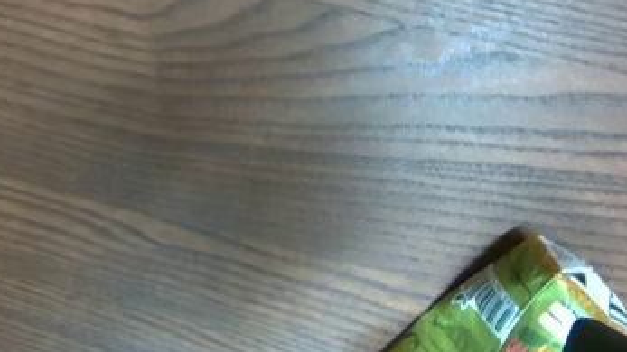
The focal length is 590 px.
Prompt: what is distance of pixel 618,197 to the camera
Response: 301mm

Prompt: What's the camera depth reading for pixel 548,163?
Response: 297mm

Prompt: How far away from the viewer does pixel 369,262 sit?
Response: 304mm

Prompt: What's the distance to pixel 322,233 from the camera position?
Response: 301mm

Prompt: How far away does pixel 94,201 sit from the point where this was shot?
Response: 296mm

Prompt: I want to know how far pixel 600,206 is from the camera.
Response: 301mm

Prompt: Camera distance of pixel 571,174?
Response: 298mm

